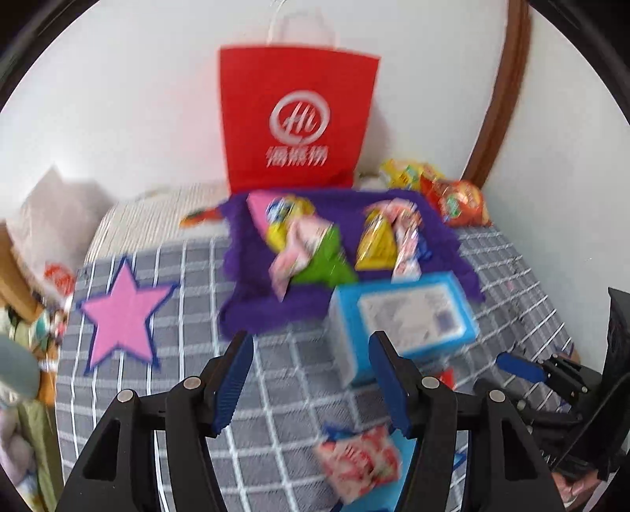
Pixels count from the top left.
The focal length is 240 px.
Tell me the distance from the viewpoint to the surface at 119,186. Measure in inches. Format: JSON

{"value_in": 14.6}

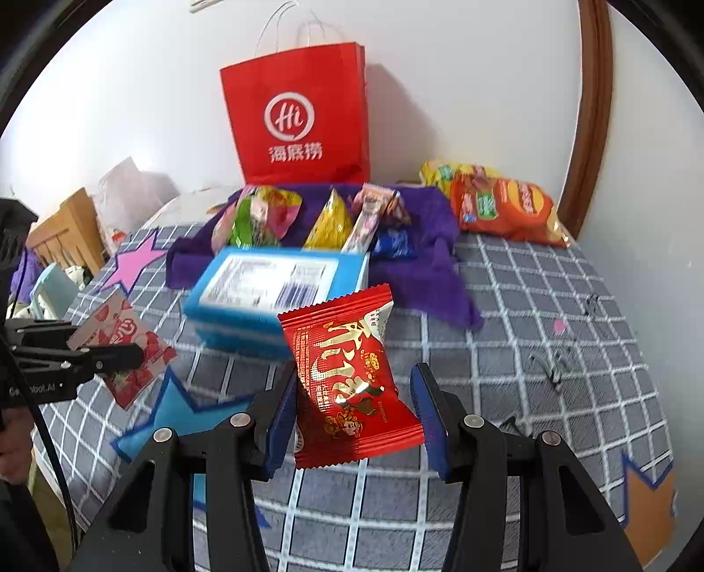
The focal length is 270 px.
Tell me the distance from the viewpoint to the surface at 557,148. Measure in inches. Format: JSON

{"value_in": 15.8}

